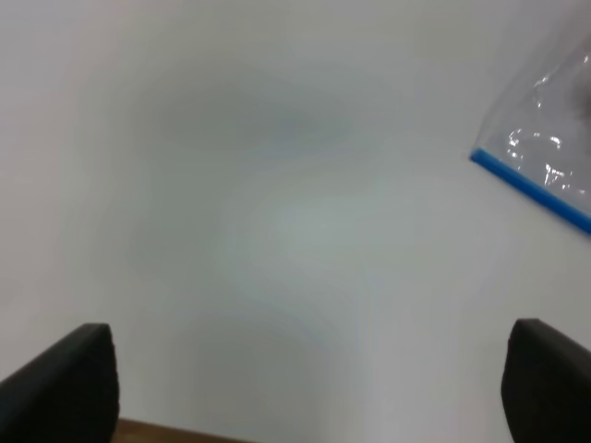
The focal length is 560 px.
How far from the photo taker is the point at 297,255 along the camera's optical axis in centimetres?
36.8

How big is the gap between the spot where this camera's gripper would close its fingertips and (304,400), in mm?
220

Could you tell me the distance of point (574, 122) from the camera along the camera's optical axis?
424mm

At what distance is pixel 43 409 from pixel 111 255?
282mm

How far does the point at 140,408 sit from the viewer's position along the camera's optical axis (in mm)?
325

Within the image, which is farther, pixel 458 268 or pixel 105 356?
pixel 458 268

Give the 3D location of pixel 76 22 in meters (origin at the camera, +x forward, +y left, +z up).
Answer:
(0.428, 0.170, 0.153)

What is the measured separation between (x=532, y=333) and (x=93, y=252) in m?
0.305

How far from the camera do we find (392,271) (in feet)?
1.205

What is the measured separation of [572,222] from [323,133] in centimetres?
18.3

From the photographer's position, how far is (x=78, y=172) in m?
0.383

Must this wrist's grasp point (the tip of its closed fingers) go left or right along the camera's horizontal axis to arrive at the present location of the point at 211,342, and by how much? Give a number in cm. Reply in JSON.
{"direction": "left", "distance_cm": 5.8}

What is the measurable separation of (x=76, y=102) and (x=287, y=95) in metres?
0.151

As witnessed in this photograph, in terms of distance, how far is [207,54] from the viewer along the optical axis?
1.391 feet

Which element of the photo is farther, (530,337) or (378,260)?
(378,260)

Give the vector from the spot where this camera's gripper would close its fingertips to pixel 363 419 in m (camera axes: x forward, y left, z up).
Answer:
(0.205, -0.033, -0.084)

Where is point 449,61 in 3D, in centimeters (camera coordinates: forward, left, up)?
(43.7, -11.5, 12.7)

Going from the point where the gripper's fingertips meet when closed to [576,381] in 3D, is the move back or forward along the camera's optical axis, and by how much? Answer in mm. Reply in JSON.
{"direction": "back", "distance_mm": 27}

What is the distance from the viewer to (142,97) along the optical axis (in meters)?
0.408

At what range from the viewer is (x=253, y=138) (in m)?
0.401

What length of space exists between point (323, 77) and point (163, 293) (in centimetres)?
19.9

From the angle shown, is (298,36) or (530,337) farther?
(298,36)

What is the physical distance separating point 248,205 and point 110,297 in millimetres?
106

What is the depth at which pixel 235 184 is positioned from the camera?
1.267ft

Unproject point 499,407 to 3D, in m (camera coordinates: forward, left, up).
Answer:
(0.337, -0.118, -0.109)
